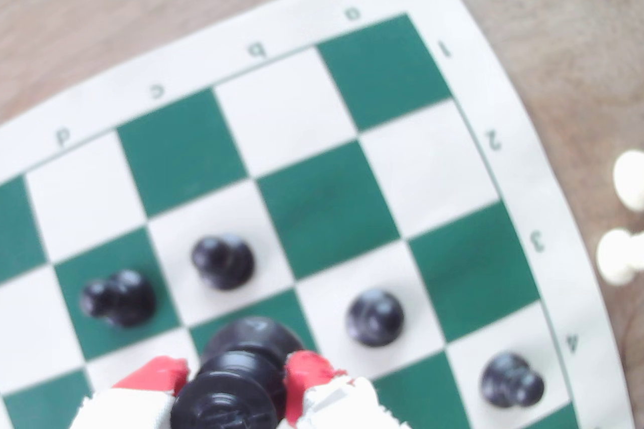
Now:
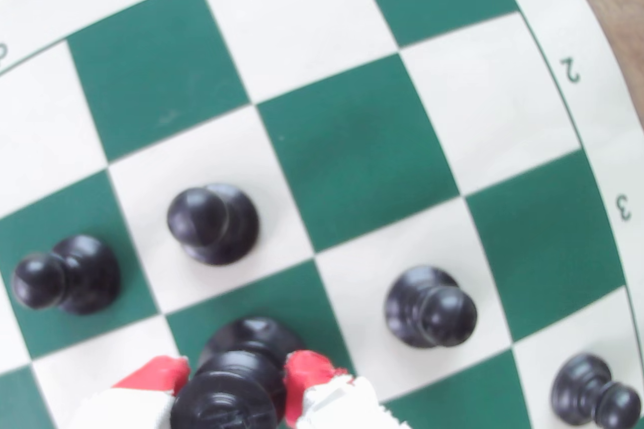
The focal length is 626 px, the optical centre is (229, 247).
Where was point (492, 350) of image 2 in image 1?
[429, 350]
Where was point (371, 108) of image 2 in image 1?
[335, 178]
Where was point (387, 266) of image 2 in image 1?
[348, 291]
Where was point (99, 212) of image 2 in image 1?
[140, 254]
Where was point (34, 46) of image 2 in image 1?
[90, 133]
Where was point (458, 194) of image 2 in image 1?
[400, 237]
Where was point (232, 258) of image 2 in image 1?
[235, 286]
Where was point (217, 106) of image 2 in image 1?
[226, 180]
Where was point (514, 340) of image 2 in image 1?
[447, 342]
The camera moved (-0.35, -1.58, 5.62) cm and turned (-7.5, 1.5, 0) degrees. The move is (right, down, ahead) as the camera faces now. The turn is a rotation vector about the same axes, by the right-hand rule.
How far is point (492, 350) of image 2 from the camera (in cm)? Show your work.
Match in image 1: (429, 350)
Lens distortion: too large to triangulate
Estimated depth ≈ 13.3 cm
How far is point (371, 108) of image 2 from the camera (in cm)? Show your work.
Match in image 1: (335, 178)
Lens distortion: too large to triangulate
Estimated depth ≈ 13.7 cm
